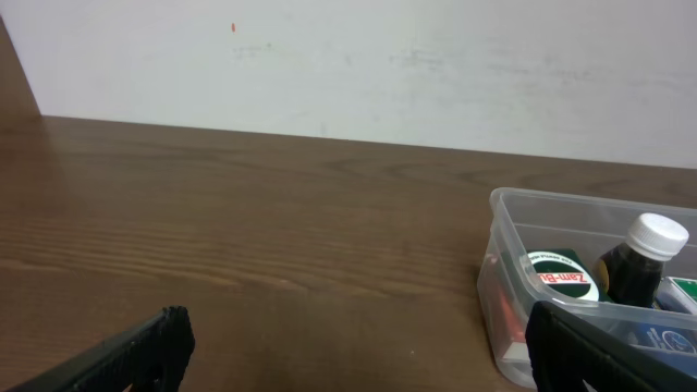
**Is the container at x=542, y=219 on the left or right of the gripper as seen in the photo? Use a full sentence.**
The lateral correction needed for the container at x=542, y=219 is to the right.

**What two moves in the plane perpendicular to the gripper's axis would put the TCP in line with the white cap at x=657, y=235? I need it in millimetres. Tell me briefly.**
Shift 205 millimetres to the right and 54 millimetres down.

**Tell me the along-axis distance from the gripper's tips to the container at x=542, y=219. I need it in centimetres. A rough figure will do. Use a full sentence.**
Ignoring sideways offset, the container at x=542, y=219 is ahead of the fingertips along the approach axis by 20 centimetres.

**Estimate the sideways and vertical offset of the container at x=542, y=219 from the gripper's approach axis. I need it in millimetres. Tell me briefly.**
It's 170 millimetres to the right and 83 millimetres down.

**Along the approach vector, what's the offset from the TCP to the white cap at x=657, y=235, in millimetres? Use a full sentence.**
Projected onto the approach axis, the distance from the fingertips to the white cap at x=657, y=235 comes to 128 millimetres.

